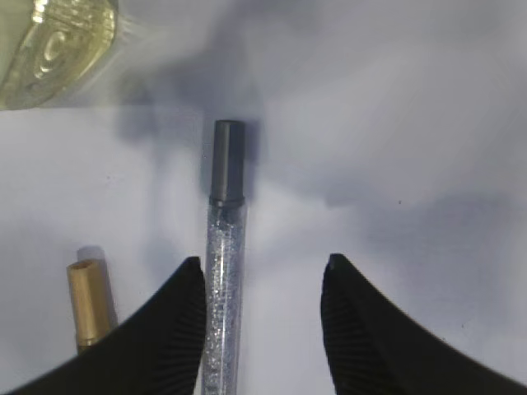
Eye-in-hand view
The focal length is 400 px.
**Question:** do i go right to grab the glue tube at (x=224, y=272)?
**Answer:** No

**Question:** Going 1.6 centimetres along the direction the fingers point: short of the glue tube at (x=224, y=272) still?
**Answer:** Yes

